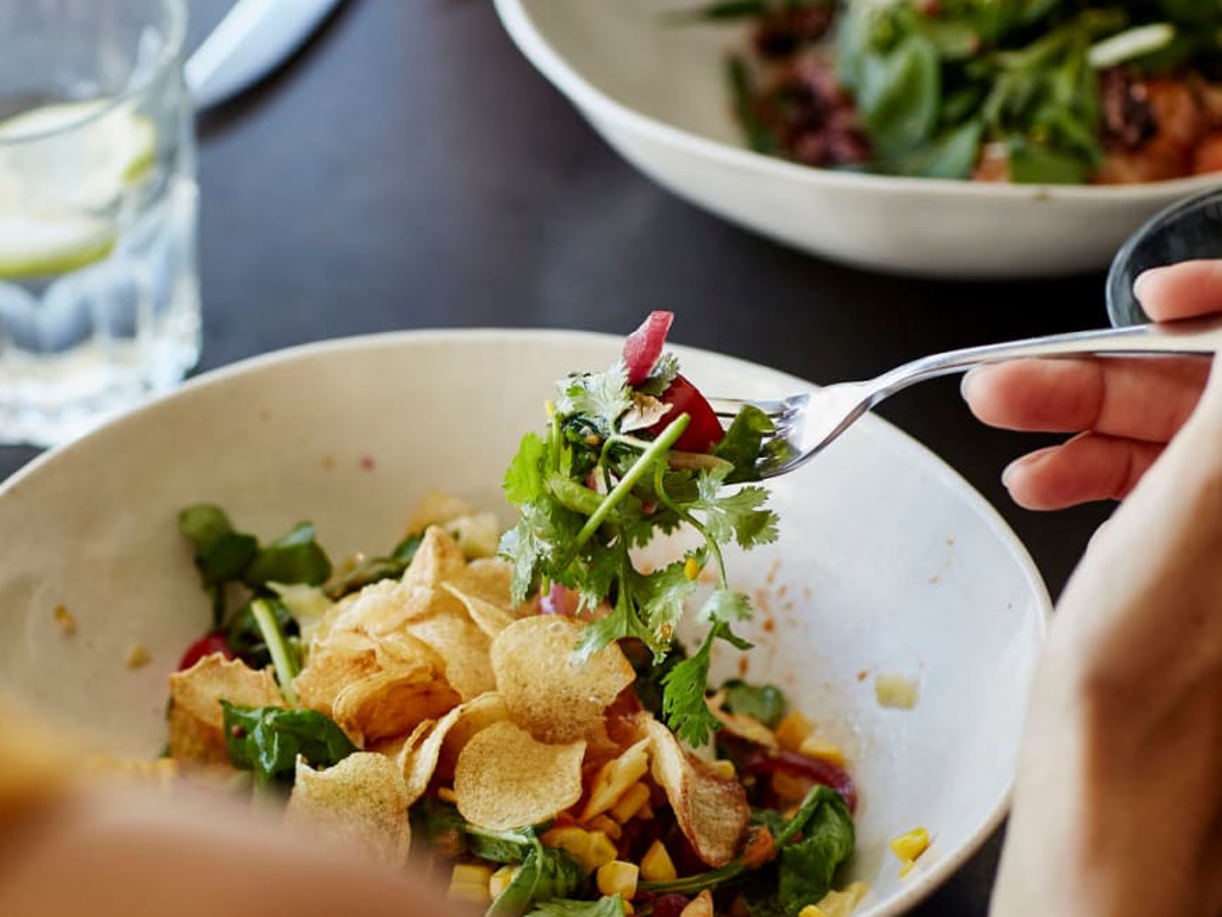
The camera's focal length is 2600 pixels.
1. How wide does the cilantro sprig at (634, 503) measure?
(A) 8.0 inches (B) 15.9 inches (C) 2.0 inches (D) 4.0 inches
C
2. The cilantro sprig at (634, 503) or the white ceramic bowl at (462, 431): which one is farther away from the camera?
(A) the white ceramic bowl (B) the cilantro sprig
A
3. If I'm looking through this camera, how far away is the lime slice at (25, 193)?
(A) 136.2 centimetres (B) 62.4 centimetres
B
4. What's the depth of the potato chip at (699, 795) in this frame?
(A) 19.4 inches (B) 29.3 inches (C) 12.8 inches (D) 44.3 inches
A
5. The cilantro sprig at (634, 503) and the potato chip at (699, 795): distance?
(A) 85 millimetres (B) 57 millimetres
B
